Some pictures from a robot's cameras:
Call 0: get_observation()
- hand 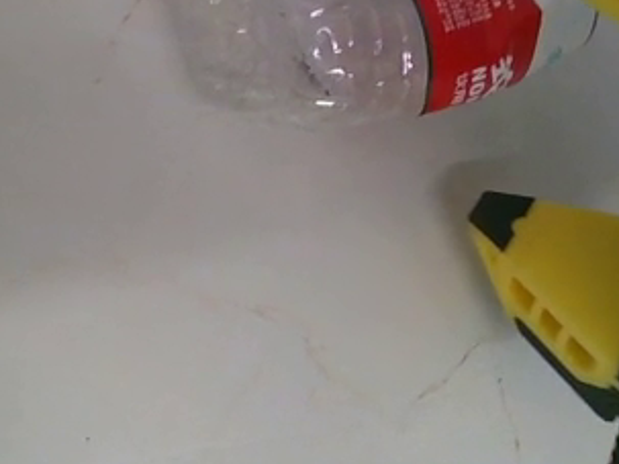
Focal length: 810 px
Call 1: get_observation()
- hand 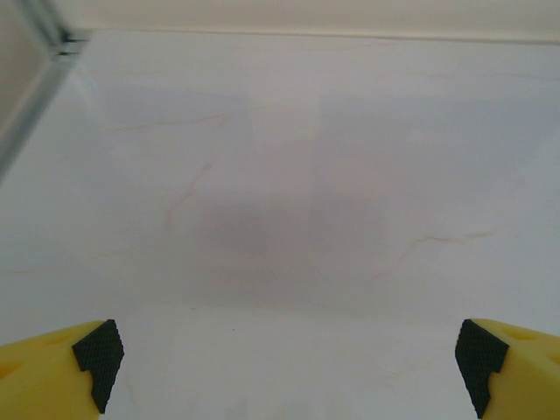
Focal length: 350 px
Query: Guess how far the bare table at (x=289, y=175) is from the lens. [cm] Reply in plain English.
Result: The distance from the camera to the bare table at (x=289, y=175) is 33.6 centimetres.
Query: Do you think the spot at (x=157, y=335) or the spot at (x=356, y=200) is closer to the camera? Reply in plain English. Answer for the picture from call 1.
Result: Of the spot at (x=157, y=335) and the spot at (x=356, y=200), the lower depth value goes to the spot at (x=157, y=335).
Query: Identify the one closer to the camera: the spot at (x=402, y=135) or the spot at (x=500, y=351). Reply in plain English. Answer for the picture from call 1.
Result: When the spot at (x=402, y=135) and the spot at (x=500, y=351) are compared by distance to the camera, the closer is the spot at (x=500, y=351).
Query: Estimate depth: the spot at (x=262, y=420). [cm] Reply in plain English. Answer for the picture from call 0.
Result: The spot at (x=262, y=420) appears at a camera distance of 22.7 centimetres.
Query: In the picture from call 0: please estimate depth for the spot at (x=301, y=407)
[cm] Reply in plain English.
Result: The estimated depth of the spot at (x=301, y=407) from the camera is 23.5 centimetres.
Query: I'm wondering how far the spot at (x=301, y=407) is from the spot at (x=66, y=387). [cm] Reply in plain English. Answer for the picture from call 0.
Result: Straight-line distance, the spot at (x=66, y=387) to the spot at (x=301, y=407): 7.0 centimetres.
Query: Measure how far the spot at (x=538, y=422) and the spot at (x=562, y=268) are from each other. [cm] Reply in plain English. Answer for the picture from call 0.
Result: The spot at (x=538, y=422) and the spot at (x=562, y=268) sit about 6.4 centimetres from each other.
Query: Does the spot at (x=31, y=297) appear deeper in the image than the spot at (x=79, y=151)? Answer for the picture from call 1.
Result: No.
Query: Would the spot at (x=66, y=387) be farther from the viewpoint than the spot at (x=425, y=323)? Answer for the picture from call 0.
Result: No.
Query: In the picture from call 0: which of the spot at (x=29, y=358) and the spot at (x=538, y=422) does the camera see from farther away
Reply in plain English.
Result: Between the spot at (x=538, y=422) and the spot at (x=29, y=358), the one that lies farther from the camera is the spot at (x=538, y=422).
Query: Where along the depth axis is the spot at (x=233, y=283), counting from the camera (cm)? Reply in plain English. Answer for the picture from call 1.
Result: Seen from the camera, the spot at (x=233, y=283) lies at a depth of 28.1 centimetres.
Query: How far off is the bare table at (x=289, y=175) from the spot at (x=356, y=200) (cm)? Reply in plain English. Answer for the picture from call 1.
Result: The estimated distance from the bare table at (x=289, y=175) to the spot at (x=356, y=200) is 6.9 centimetres.
